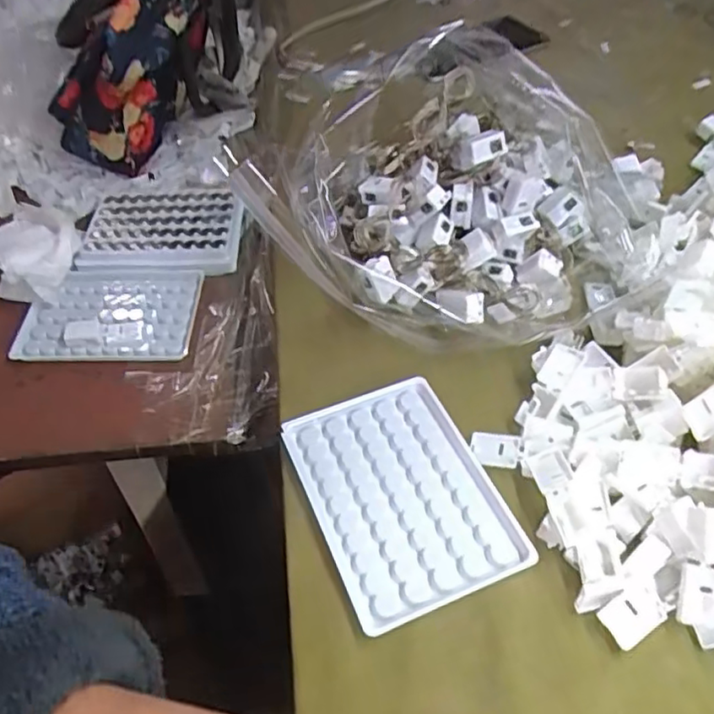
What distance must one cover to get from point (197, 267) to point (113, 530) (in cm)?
35.4

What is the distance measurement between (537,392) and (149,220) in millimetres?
352

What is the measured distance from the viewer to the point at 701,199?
458 millimetres

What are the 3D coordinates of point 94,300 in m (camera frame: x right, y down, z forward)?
(-0.204, -0.043, 0.499)

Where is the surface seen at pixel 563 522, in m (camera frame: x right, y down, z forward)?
(0.102, 0.082, 0.320)

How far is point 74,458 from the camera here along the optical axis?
1.396 ft

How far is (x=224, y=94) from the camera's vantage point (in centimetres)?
63.2

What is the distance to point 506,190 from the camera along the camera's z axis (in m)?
0.41

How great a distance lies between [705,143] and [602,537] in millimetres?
393

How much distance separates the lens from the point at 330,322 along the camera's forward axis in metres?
0.43

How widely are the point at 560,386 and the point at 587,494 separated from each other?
0.07m

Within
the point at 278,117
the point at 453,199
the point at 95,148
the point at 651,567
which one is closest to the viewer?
the point at 651,567

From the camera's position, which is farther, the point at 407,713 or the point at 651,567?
the point at 651,567

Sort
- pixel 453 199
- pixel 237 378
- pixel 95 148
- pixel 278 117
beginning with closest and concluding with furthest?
pixel 453 199 → pixel 237 378 → pixel 95 148 → pixel 278 117

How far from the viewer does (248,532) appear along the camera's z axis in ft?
2.52

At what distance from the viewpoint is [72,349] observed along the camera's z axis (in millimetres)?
467

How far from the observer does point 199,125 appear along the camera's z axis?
2.054 ft

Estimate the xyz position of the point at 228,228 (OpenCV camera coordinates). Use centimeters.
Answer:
(-10.4, -10.4, 52.2)

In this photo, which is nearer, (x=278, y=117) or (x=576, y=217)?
(x=576, y=217)

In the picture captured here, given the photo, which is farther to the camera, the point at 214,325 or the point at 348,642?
the point at 214,325

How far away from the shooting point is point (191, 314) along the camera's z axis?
486 mm

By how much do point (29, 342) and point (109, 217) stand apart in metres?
0.13

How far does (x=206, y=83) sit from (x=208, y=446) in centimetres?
38.3
